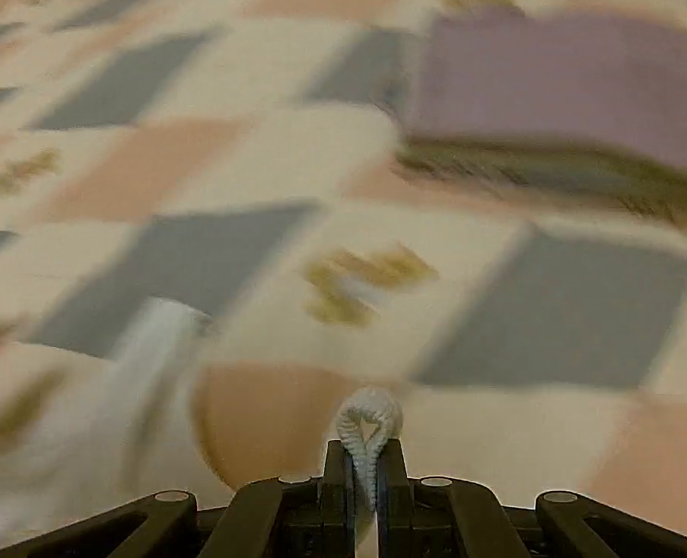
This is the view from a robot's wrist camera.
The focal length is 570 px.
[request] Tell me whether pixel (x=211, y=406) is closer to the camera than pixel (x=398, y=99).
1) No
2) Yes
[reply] 2) Yes
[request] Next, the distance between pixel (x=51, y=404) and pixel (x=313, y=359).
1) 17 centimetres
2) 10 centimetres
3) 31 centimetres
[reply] 1) 17 centimetres
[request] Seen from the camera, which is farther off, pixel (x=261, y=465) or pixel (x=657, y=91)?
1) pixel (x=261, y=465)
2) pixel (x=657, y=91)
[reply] 2) pixel (x=657, y=91)
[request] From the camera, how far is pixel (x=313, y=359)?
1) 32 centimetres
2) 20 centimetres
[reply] 1) 32 centimetres
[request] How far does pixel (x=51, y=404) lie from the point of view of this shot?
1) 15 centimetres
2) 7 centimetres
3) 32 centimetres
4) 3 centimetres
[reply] 3) 32 centimetres
